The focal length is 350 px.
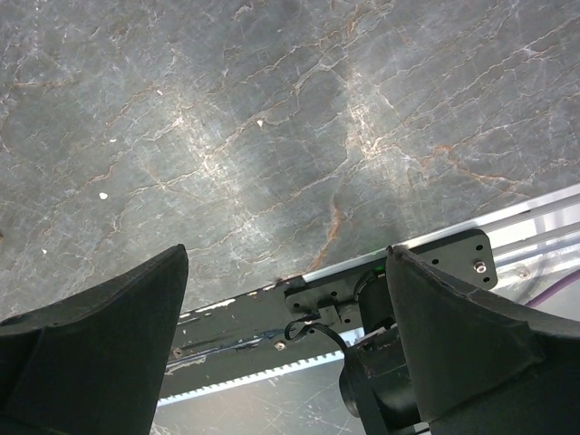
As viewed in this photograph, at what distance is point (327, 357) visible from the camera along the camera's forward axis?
0.404m

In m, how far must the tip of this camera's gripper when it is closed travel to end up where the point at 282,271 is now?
0.204

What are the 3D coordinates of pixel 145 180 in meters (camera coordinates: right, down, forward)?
(-0.125, -0.033, 0.306)

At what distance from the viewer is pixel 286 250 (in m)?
0.337

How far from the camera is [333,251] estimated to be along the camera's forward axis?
33.7cm

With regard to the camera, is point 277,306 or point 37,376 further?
point 277,306

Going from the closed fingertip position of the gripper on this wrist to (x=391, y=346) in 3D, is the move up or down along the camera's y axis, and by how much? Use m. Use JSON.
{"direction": "down", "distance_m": 0.070}

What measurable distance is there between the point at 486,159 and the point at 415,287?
22.1cm

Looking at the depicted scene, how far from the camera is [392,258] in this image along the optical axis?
0.141m

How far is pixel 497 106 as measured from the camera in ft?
0.876

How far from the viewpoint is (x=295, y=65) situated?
0.845 ft

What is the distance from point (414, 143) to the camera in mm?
283

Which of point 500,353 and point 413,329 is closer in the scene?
point 500,353

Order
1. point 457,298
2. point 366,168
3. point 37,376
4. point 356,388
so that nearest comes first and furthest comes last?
1. point 37,376
2. point 457,298
3. point 356,388
4. point 366,168

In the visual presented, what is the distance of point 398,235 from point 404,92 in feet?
0.414

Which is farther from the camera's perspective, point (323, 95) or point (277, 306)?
point (277, 306)

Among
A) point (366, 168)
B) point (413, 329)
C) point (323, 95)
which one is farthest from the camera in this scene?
point (366, 168)

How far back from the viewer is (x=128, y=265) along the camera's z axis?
35.2 cm

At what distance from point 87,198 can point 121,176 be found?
0.140 feet

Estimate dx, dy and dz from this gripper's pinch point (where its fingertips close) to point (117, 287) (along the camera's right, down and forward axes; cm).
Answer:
(-4.6, 0.2, -5.2)

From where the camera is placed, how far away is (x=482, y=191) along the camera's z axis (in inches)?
11.89

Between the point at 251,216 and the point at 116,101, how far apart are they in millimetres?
142

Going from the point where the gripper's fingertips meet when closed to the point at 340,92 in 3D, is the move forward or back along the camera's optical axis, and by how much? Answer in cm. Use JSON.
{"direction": "forward", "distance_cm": 11.6}

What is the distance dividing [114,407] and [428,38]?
0.899ft

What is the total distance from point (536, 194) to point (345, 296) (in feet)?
0.627

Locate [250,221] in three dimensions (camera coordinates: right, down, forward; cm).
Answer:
(-3.6, 0.3, 32.3)

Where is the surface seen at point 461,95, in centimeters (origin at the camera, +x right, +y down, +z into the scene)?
(12.9, -9.2, 26.4)
